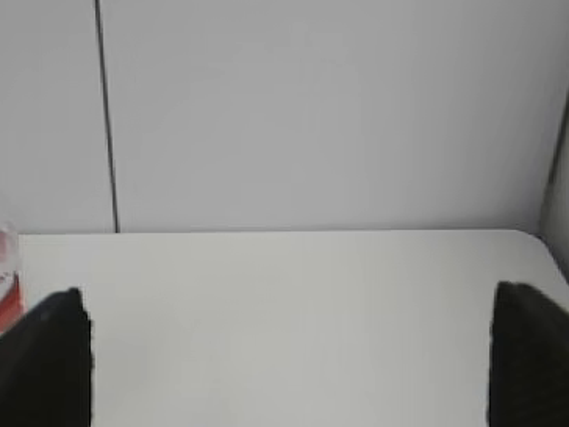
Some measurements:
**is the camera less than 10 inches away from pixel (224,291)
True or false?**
False.

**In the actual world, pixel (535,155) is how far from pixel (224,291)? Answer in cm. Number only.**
29.9

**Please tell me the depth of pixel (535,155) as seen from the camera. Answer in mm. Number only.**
675

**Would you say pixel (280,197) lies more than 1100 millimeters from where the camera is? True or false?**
False.

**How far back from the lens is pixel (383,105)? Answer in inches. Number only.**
25.1

